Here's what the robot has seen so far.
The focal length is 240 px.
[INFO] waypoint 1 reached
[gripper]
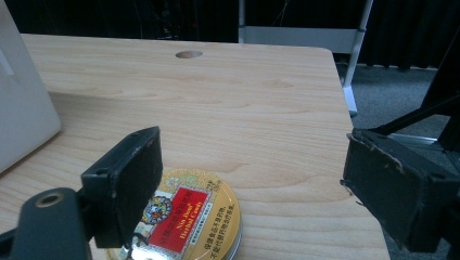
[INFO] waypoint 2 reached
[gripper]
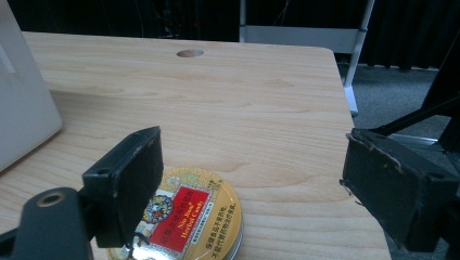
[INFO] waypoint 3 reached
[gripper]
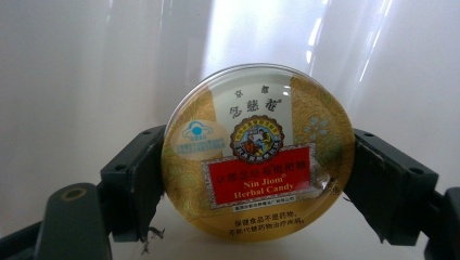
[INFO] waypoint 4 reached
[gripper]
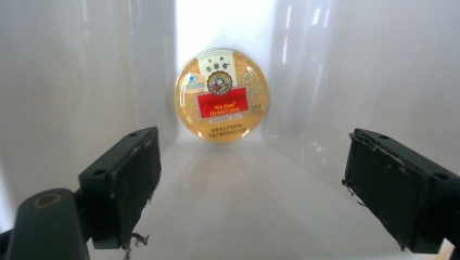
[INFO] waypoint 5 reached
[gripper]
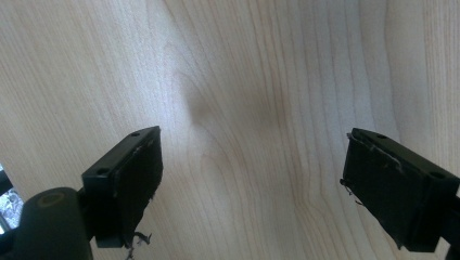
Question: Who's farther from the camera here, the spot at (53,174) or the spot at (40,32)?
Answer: The spot at (53,174)

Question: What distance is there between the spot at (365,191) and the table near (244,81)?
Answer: About 7.8 cm

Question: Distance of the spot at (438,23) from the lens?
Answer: About 12.0 cm

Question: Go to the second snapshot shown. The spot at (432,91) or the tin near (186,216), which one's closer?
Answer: The tin near (186,216)

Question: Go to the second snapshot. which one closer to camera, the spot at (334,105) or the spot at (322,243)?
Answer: The spot at (322,243)

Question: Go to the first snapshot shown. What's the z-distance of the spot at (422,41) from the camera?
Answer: About 166.9 cm

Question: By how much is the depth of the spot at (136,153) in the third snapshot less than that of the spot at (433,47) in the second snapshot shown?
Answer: 157.9 cm

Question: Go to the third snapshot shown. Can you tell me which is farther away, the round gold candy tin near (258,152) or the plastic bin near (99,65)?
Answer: The plastic bin

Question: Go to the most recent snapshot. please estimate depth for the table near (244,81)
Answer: About 13.0 cm

